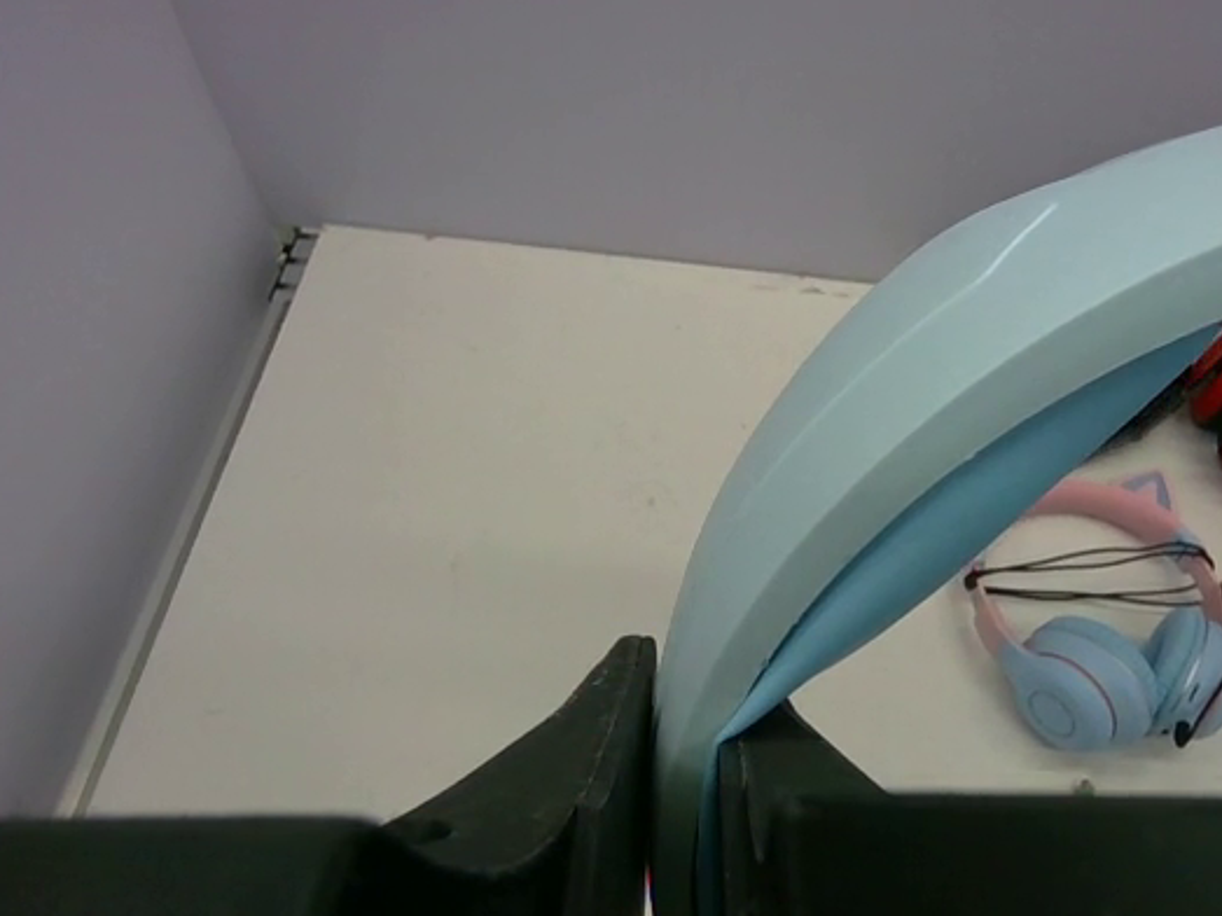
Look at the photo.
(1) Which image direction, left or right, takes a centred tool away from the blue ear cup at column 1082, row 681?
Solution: Left.
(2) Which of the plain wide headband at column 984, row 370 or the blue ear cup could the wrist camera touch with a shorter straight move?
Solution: The plain wide headband.
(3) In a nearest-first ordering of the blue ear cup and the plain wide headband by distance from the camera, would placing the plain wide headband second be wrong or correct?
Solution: Wrong.
